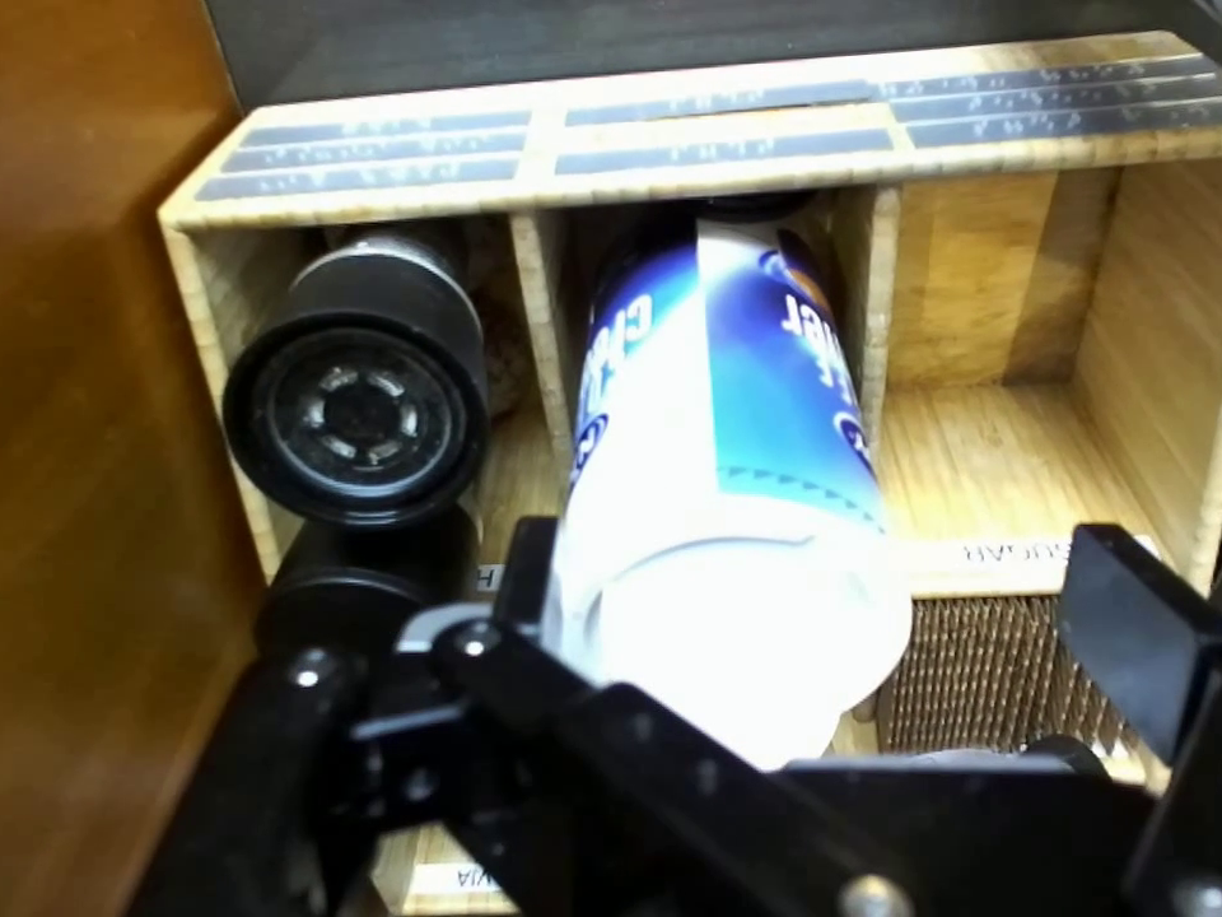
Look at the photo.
The real width of the black-lidded container @ <353, 409> is roughly 0.06 m.
